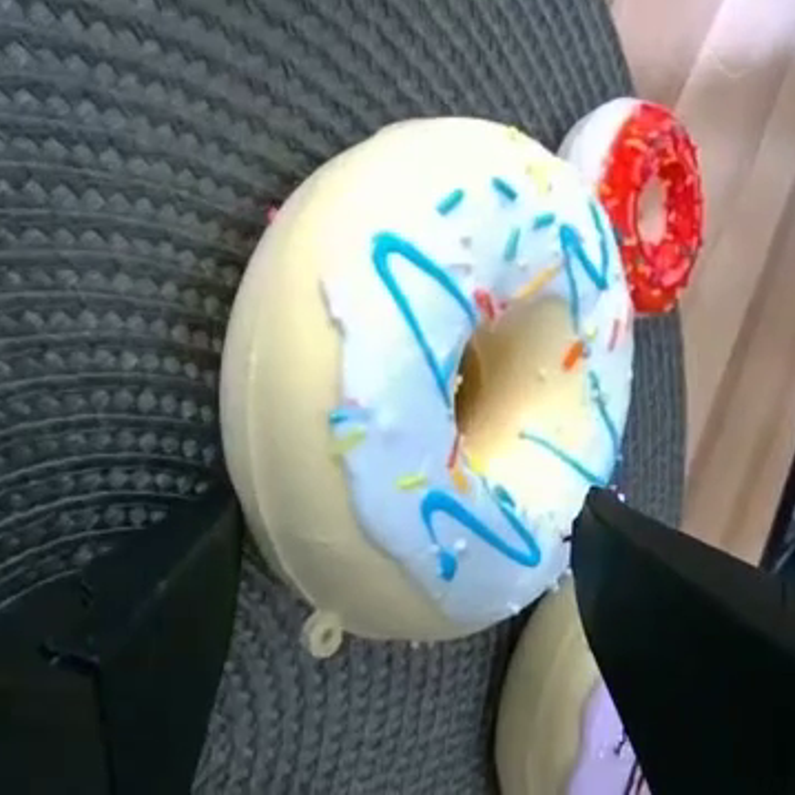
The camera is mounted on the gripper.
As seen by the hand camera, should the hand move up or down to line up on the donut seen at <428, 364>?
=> up
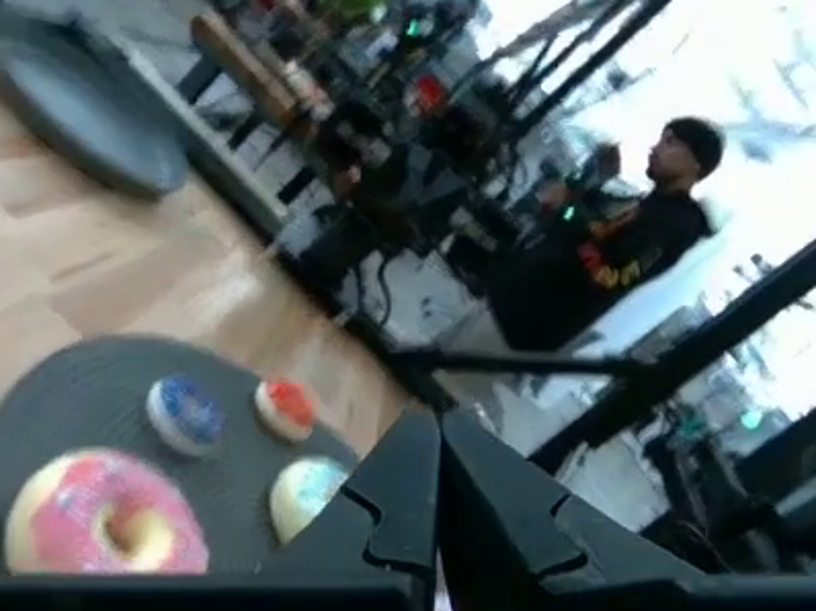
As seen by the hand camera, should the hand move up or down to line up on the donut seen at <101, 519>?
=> down
